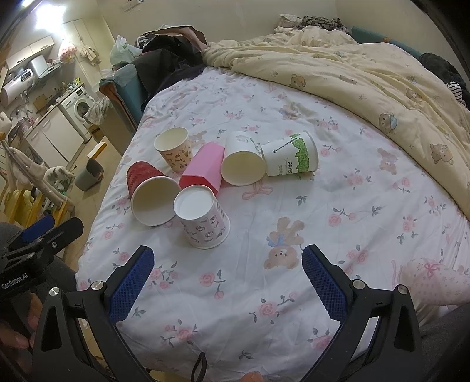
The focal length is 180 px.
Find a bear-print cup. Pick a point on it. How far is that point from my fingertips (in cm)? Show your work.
Where the fingertips would meet: pixel (229, 245), depth: about 12.9 cm
Bear-print cup: pixel (173, 148), depth: about 29.7 cm
Ahead = object depth - fingertip depth = 29.7 - 12.9 = 16.8 cm
Right of the fingertips: about -9.5 cm
Down from the fingertips: about -11.8 cm
Straight-line distance = sqrt(ahead^2 + right^2 + down^2) = sqrt(16.8^2 + (-9.5)^2 + (-11.8)^2) = 22.6 cm
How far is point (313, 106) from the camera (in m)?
0.375
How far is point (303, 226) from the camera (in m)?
0.234
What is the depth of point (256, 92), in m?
0.489
